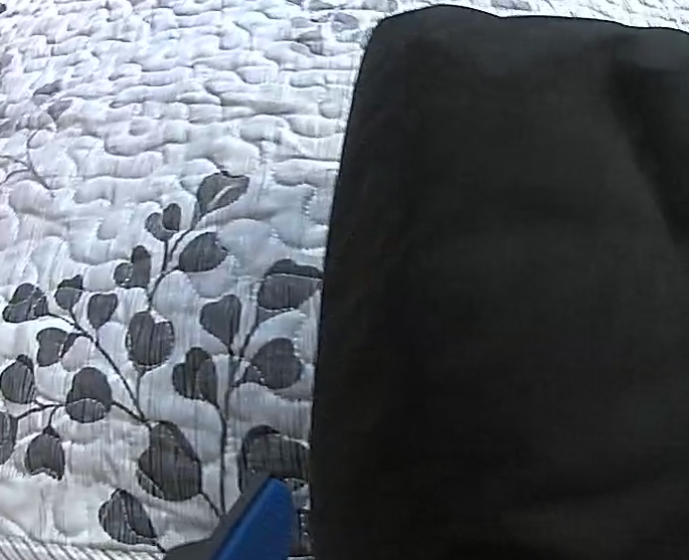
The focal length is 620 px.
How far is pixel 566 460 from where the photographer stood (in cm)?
12.3

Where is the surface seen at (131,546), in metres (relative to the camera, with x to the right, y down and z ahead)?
(-0.083, 0.092, 0.203)

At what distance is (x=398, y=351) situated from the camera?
0.470ft

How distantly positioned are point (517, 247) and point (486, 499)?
5.8 cm

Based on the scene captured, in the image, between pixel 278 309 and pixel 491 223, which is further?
pixel 278 309

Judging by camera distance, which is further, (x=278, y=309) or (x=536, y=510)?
(x=278, y=309)

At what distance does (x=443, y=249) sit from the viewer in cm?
14.7

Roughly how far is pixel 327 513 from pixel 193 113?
0.756ft

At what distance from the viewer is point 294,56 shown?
328 millimetres

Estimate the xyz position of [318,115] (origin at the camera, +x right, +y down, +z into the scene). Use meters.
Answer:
(-0.015, -0.080, 0.300)

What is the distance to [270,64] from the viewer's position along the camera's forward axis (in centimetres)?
32.6

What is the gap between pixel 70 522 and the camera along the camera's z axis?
0.684 feet

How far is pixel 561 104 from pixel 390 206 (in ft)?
0.174

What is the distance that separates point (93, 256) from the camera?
0.873 feet

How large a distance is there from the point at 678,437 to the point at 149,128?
0.930 feet

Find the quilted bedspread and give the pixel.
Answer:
(114, 140)

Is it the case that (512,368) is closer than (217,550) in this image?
No

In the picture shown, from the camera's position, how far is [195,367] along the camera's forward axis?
0.757 ft
